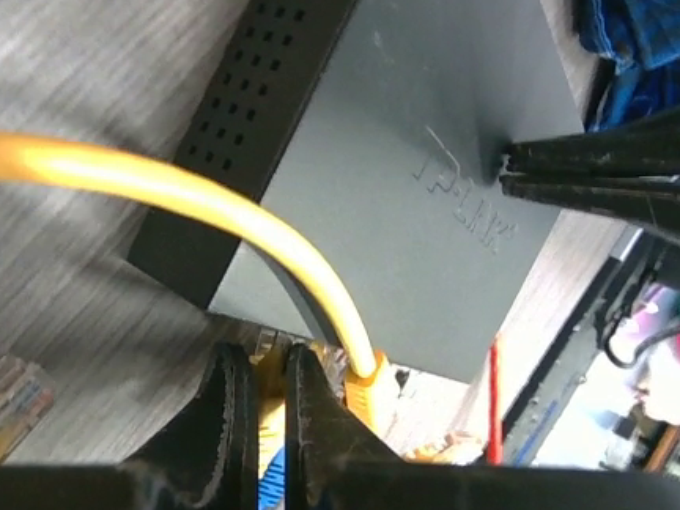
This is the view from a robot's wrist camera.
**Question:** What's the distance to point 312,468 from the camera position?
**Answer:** 0.075 m

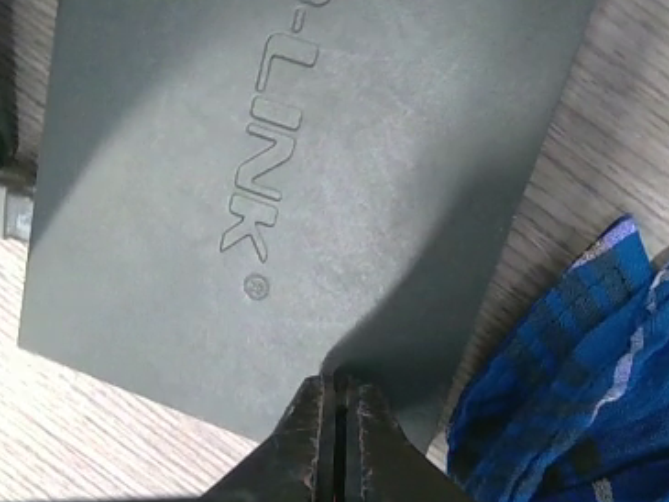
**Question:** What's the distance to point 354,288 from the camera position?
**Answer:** 0.145 m

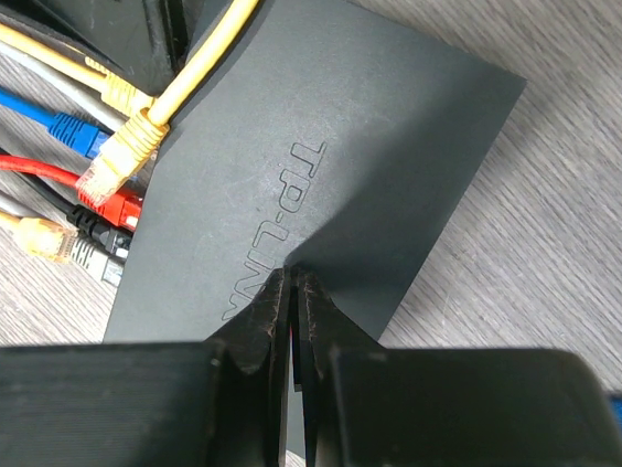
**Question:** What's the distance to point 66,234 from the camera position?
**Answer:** 0.182 m

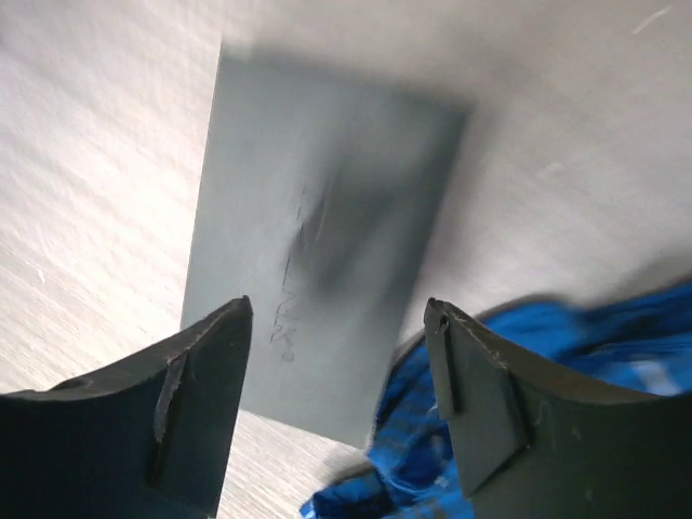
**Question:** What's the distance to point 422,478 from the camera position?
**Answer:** 0.177 m

